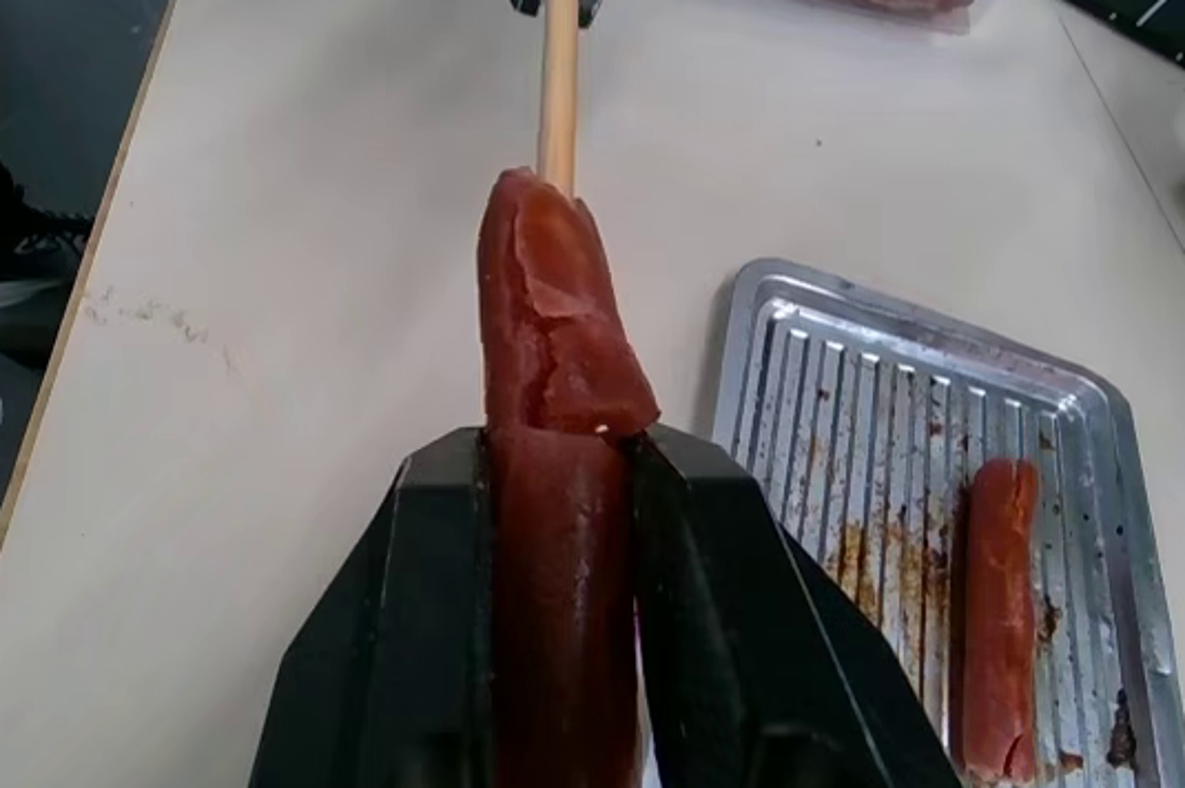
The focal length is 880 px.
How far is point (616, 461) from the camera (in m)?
0.089
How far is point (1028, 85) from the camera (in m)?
0.387
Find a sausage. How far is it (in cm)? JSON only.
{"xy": [997, 704], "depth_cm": 22.8}
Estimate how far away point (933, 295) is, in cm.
31.6
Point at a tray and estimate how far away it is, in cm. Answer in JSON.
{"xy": [864, 401], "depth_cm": 28.3}
